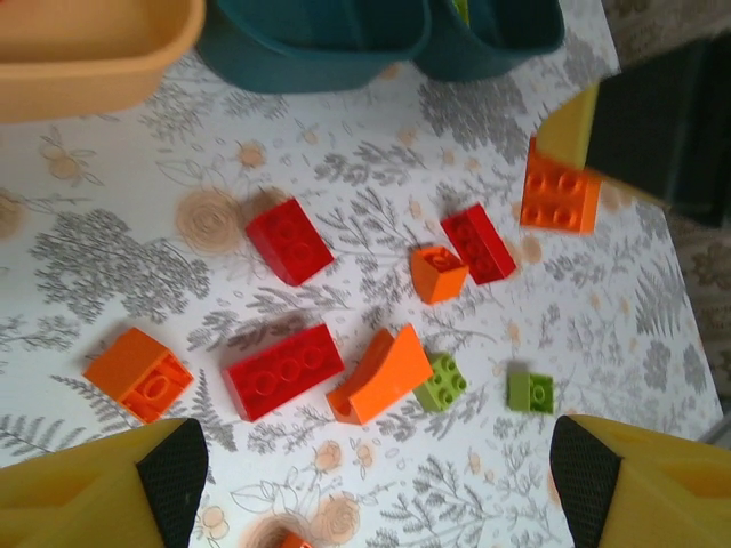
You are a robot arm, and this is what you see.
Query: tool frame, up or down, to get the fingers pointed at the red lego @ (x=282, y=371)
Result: down
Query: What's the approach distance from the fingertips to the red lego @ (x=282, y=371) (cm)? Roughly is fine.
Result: approximately 13 centimetres
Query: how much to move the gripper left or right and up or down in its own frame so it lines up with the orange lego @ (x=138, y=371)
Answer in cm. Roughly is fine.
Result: left 11 centimetres, then down 6 centimetres
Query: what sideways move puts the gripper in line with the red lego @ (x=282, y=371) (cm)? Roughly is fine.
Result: left 5 centimetres
